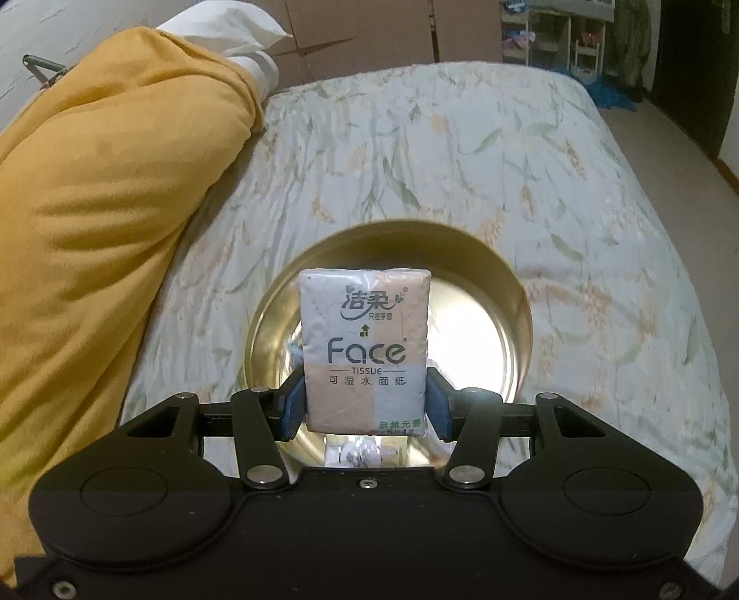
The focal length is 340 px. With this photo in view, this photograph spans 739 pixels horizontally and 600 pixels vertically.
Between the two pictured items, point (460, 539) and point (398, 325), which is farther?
point (398, 325)

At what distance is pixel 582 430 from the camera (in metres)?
0.07

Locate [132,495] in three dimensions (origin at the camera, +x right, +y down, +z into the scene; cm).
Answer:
(-4.4, 3.3, 4.4)

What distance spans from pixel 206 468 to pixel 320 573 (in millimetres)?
33

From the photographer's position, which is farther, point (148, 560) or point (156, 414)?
point (156, 414)

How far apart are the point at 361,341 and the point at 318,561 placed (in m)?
0.09

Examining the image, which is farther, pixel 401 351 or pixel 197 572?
pixel 401 351

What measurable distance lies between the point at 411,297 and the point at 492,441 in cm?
6.2

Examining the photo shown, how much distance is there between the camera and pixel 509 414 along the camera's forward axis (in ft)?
0.29

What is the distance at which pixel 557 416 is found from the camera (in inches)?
3.25

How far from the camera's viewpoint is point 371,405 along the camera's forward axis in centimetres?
12.5

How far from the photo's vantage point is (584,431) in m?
0.07

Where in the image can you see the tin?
[517,295]

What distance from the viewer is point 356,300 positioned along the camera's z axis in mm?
120

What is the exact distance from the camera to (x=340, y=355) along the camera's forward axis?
123mm

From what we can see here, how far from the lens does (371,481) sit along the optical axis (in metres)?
0.06

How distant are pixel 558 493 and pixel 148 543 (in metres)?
0.07

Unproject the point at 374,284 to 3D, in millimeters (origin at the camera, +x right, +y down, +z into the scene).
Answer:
(3, -13, 118)

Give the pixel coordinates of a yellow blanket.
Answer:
[91, 231]
